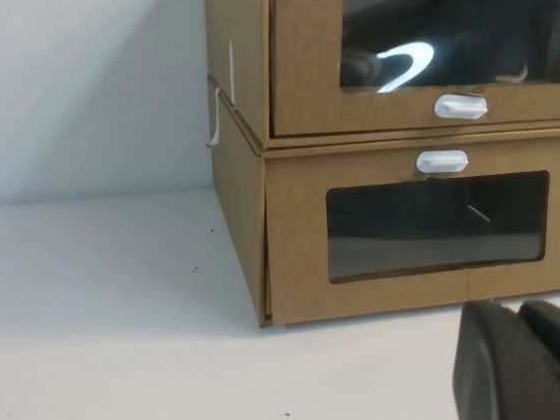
camera range to point [406, 251] (inches) = 17.2
point [557, 121]-point [43, 12] closer to camera = point [557, 121]
camera-to-point [367, 267] distance (inches) = 16.9
point [211, 8] depth (inches) = 22.7
camera depth of point [409, 150] (inches) = 16.2
lens-to-point [379, 85] distance (inches) = 15.5
point [557, 121] → point [211, 8] length (inches) = 12.7
range point [367, 267] to point [409, 150] (inches) = 3.4
